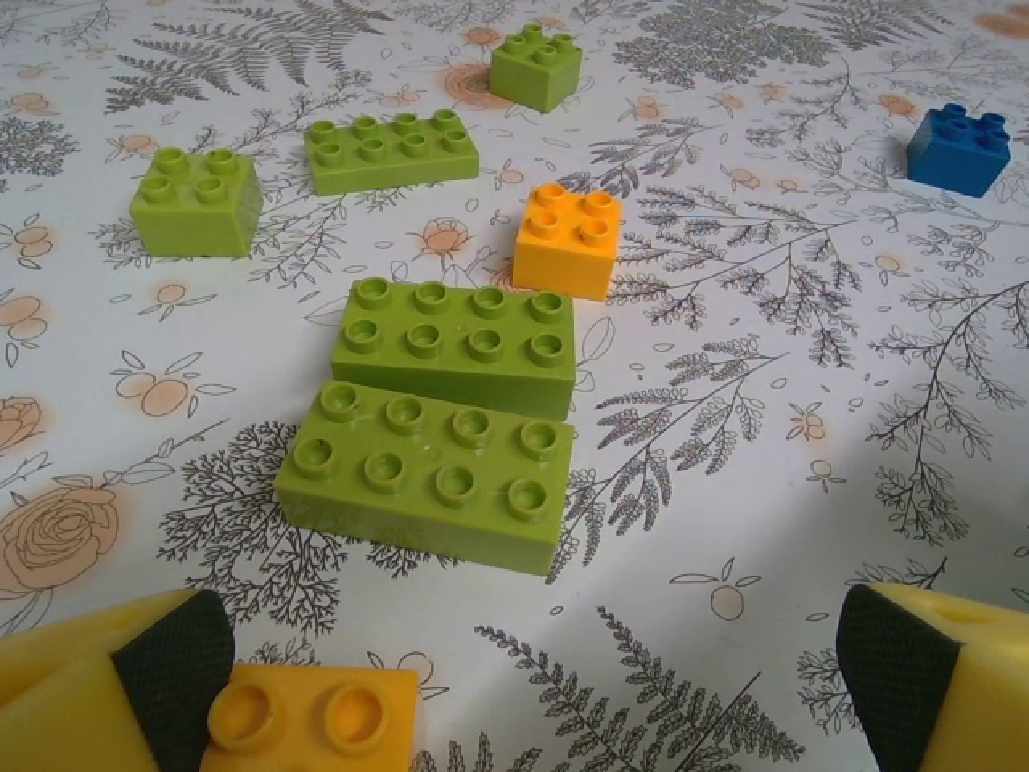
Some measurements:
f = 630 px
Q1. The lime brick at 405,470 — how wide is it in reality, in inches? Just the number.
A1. 1.4

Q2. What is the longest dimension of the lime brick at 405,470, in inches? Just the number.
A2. 2.4

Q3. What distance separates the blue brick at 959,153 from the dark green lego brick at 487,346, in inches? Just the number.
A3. 9.2

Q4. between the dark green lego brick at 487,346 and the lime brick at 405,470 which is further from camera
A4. dark green lego brick

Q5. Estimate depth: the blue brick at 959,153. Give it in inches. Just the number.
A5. 10.3

